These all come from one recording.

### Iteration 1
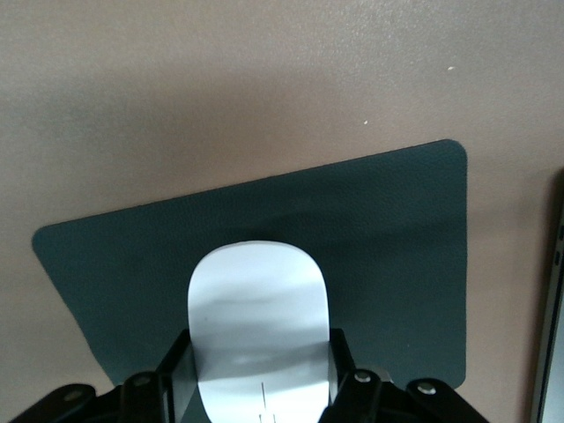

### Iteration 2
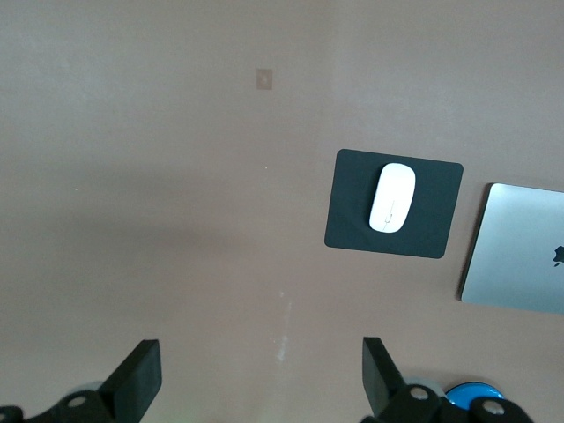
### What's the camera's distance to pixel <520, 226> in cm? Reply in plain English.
I'd estimate 56.5 centimetres.

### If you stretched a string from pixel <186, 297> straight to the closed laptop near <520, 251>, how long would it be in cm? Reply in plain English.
About 57.6 centimetres, straight-line.

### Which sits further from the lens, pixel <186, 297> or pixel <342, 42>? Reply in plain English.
That's pixel <186, 297>.

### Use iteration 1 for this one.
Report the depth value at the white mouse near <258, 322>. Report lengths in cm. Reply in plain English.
Maybe 14.8 centimetres.

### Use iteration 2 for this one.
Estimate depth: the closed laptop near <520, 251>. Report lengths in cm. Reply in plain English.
It's about 57.5 centimetres away.

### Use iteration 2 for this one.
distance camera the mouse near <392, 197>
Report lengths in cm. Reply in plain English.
It's about 54.2 centimetres away.

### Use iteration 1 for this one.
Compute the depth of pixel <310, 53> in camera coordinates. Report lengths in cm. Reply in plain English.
Looks like 13.7 centimetres.

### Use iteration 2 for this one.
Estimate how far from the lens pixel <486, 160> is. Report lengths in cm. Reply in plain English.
Depth: 54.6 centimetres.

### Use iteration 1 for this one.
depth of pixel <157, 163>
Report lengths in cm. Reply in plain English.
Depth: 15.1 centimetres.

